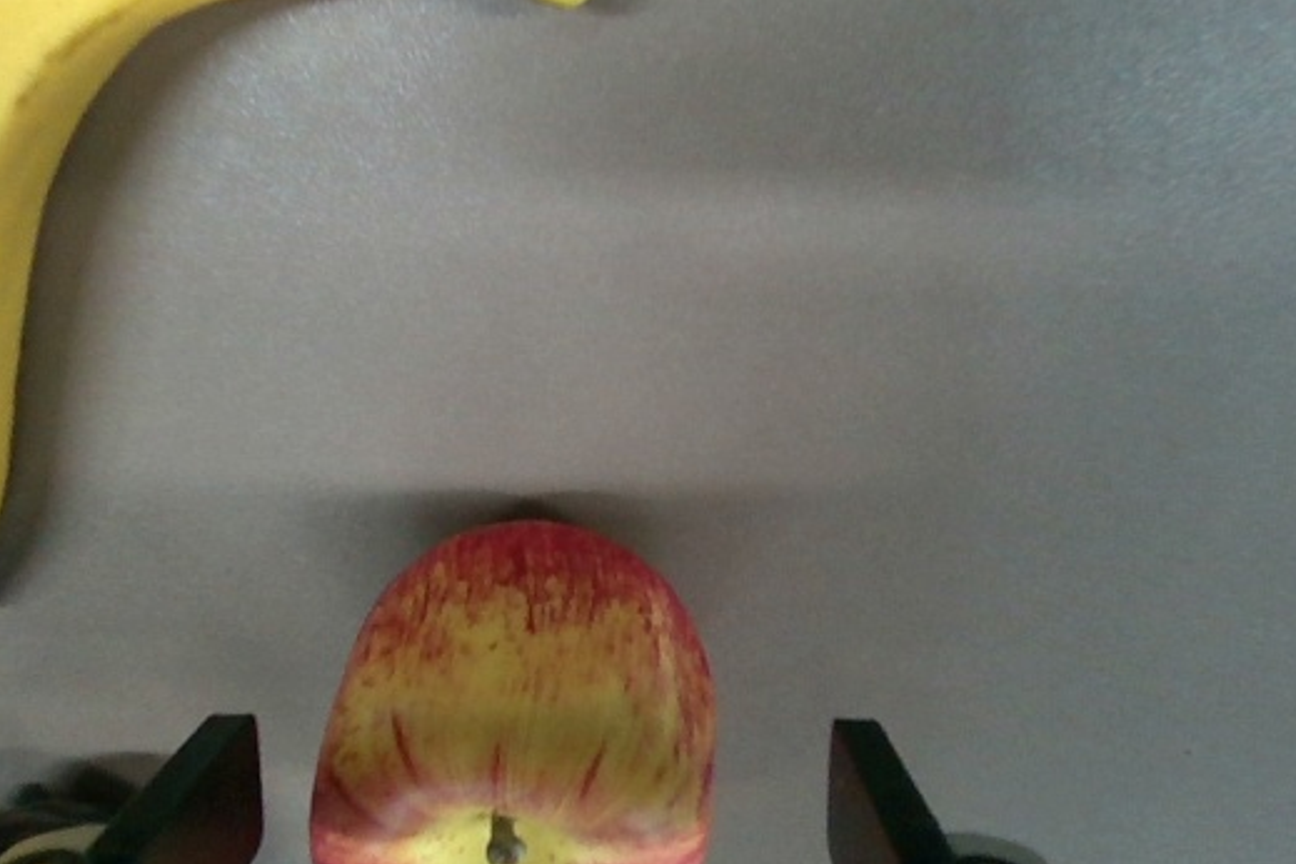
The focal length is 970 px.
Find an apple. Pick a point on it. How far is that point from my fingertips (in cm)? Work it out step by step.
Where the fingertips would meet: pixel (544, 771), depth ~ 16.4 cm
Apple: pixel (510, 817), depth ~ 14.2 cm
Forward = object depth - fingertip depth = 14.2 - 16.4 = -2.2 cm
Right of the fingertips ~ -0.4 cm
Down from the fingertips ~ -0.2 cm
Straight-line distance = sqrt(forward**2 + right**2 + down**2) = sqrt((-2.2)**2 + (-0.4)**2 + (-0.2)**2) = 2.2 cm
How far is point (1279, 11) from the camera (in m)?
0.161
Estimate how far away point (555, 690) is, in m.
0.144
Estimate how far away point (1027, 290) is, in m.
0.178
